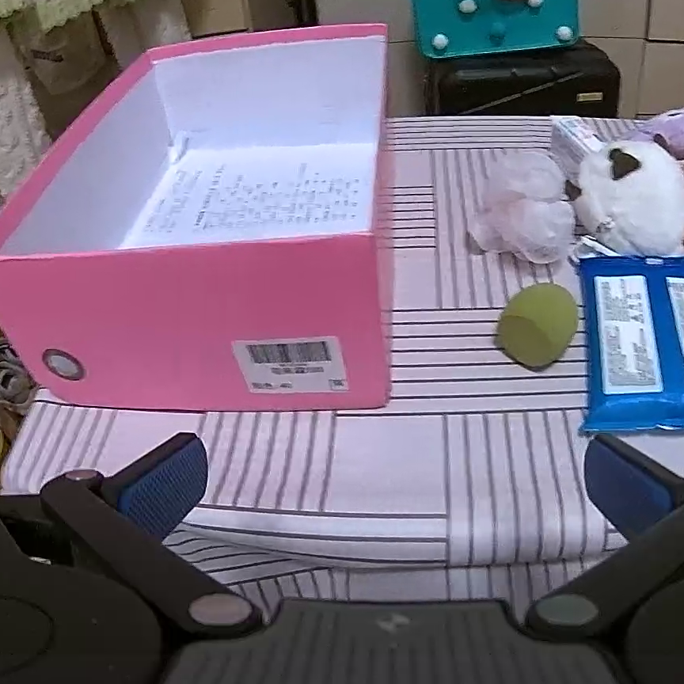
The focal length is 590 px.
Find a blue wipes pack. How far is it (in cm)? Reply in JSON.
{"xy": [657, 338], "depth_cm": 29.7}
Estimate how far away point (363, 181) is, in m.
0.46
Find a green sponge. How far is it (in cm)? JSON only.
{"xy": [537, 328], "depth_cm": 29.5}
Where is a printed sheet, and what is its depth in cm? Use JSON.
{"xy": [256, 197], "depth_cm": 45.2}
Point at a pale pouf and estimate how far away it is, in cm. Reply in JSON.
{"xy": [522, 207], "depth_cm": 34.6}
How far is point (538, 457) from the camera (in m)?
0.27
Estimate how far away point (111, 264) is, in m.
0.23
